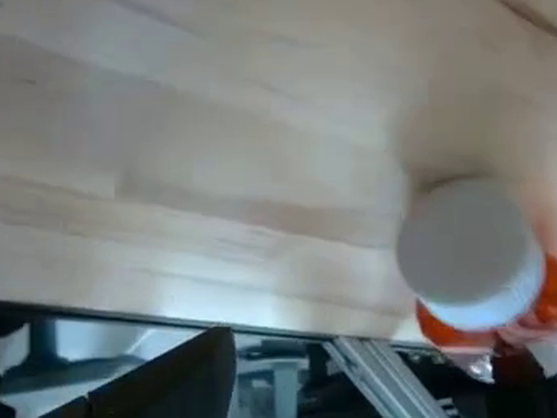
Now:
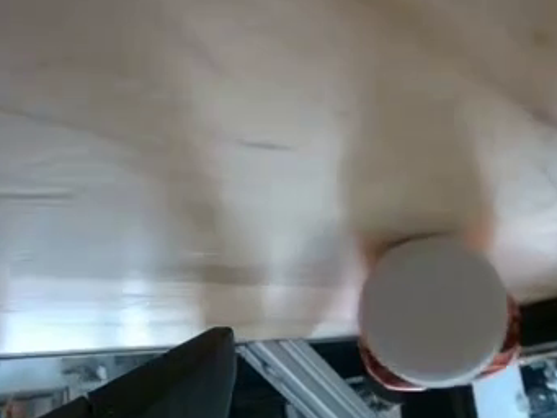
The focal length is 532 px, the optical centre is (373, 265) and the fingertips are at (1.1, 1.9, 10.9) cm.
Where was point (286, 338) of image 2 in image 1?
[371, 337]
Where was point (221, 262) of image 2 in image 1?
[298, 200]
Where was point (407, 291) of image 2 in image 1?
[444, 228]
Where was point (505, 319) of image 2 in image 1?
[536, 275]
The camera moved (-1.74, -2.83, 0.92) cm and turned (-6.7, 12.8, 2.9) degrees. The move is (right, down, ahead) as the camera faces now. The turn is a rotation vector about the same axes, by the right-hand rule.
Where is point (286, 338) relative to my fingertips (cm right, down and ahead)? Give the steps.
Same point in image 1: (371, 337)
Lens distortion: small
Without the rotation = (371, 337) rotated by (6.7, -12.8, -2.9) degrees = (253, 278)
Shift in y = 278 − 338 = -60 px
Pixels from centre = 278 − 265 = 13 px
Depth = (focal length × move down − pixels from centre × move ahead) ÷ shift = (532 × (-2.83) − 13 × 0.92) ÷ (-60) = (-1505.56 − 11.96) ÷ (-60) = -1517.52 ÷ (-60) = 25.3 cm
Right of the camera = (x − centre x) × depth ÷ focal length = (286 − 373) × 25.3 ÷ 532 = -4.1 cm
Down from the camera = (y − centre y) × depth ÷ focal length = (338 − 265) × 25.3 ÷ 532 = 3.5 cm
Offset = (right, down, depth) − fingertips = (-4.1, 3.5, 25.3) − (1.1, 1.9, 10.9) = (-5.2, 1.6, 14.4) cm
Between the fingers? no
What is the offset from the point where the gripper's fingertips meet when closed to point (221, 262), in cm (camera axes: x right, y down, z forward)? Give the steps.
Same point in image 1: (298, 200)
Lens distortion: small
Without the rotation = (298, 200) rotated by (6.7, -12.8, -2.9) degrees = (162, 137)
Shift in y = 137 − 262 = -125 px
Pixels from centre = 137 − 265 = -128 px
Depth = (focal length × move down − pixels from centre × move ahead) ÷ shift = (532 × (-2.83) − (-128) × 0.92) ÷ (-125) = (-1505.56 − (-117.76)) ÷ (-125) = -1387.8 ÷ (-125) = 11.1 cm
Right of the camera = (x − centre x) × depth ÷ focal length = (221 − 373) × 11.1 ÷ 532 = -3.2 cm
Down from the camera = (y − centre y) × depth ÷ focal length = (262 − 265) × 11.1 ÷ 532 = -0.1 cm
Offset = (right, down, depth) − fingertips = (-3.2, -0.1, 11.1) − (1.1, 1.9, 10.9) = (-4.3, -2.0, 0.2) cm
Between the fingers? maybe
